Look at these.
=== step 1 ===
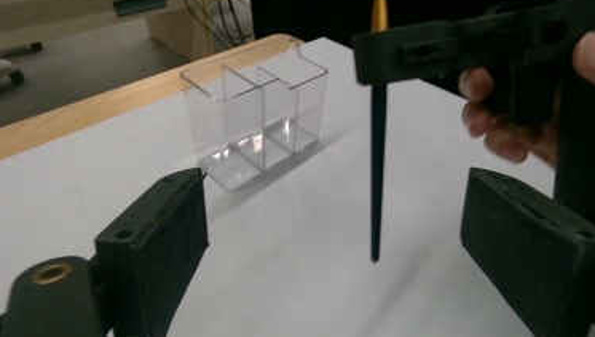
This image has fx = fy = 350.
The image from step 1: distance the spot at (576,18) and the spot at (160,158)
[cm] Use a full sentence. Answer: The spot at (576,18) and the spot at (160,158) are 34.0 cm apart.
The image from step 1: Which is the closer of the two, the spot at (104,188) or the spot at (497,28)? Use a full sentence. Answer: Of the spot at (104,188) and the spot at (497,28), the camera is closer to the spot at (497,28).
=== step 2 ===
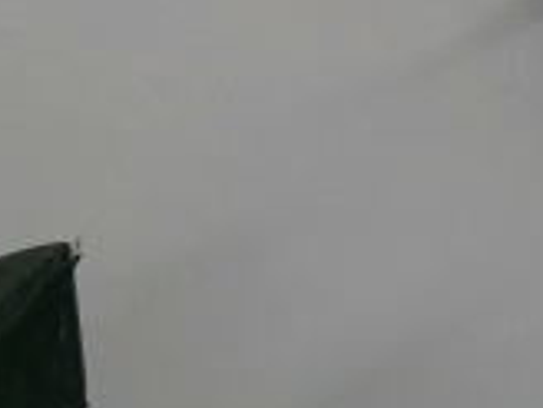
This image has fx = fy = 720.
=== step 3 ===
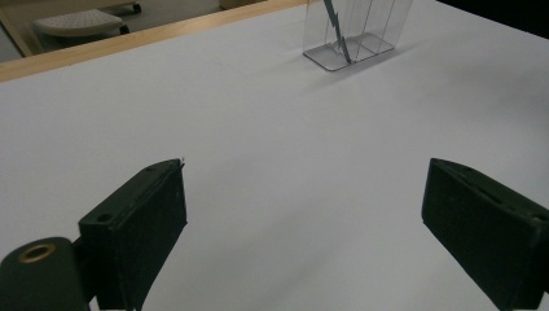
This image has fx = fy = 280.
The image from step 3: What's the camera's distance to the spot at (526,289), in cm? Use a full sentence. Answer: From the lens, the spot at (526,289) is about 6.3 cm away.
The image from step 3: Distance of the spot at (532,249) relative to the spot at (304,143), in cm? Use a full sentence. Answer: distance from the spot at (304,143) to the spot at (532,249) is roughly 20.5 cm
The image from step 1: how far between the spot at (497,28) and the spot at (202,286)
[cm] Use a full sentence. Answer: The Euclidean distance from the spot at (497,28) to the spot at (202,286) measures 24.2 cm.
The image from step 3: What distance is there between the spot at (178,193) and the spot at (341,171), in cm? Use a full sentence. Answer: The distance of the spot at (178,193) from the spot at (341,171) is about 17.8 cm.
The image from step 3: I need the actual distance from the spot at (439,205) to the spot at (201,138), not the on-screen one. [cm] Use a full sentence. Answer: The Euclidean distance from the spot at (439,205) to the spot at (201,138) measures 21.3 cm.
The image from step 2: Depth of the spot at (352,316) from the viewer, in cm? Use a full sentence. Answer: The spot at (352,316) appears at a camera distance of 21.3 cm.
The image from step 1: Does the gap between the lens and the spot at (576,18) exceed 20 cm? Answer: No
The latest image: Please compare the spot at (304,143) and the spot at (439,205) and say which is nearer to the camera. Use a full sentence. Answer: Comparing how far the spot at (304,143) and the spot at (439,205) are from the camera, the nearer is the spot at (439,205).
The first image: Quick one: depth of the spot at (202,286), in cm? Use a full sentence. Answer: The distance between the lens and the spot at (202,286) is 25.9 cm.
